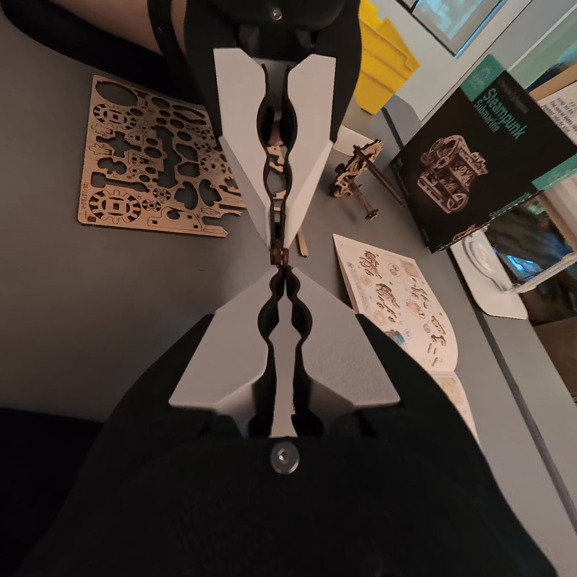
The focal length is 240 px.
How far apart are point (387, 353) and point (431, 41) in real space, point to point (centimeters)? 349.0 cm
Camera distance of point (432, 349) (centimeters)? 25.4 cm
please estimate depth for point (387, 353)
(in centimeters) 7.8 cm
i need the depth for point (178, 163)
(in centimeters) 21.7 cm
please estimate depth for point (62, 59)
(in centimeters) 21.2 cm
